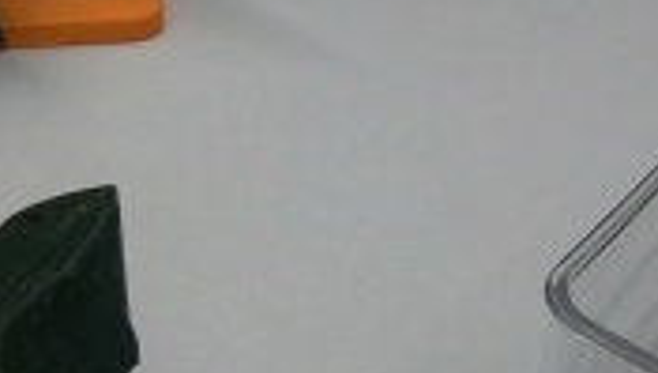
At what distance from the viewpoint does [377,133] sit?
11.83 inches

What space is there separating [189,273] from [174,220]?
0.025 meters

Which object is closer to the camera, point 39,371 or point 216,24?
point 39,371

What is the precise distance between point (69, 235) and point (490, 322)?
162mm

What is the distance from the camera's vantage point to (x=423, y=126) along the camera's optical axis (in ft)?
1.004

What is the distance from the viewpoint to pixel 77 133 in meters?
0.298

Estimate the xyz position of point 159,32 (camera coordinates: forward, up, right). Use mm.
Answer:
(364, 68, -74)

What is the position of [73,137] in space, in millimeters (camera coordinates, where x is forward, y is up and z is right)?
(295, 17, -90)

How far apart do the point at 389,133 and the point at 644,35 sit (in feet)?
0.510

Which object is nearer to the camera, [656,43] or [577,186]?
[577,186]

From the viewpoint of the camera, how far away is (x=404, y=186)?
0.902ft

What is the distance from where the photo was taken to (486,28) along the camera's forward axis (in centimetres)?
37.6

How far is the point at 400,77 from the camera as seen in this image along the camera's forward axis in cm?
33.6

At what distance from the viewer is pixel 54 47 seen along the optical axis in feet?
1.150

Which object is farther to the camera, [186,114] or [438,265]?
[186,114]

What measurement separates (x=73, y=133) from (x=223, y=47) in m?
0.085

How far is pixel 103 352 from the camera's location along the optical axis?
0.086 meters

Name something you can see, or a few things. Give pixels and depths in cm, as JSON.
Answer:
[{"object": "case", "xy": [65, 1], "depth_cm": 36.2}]
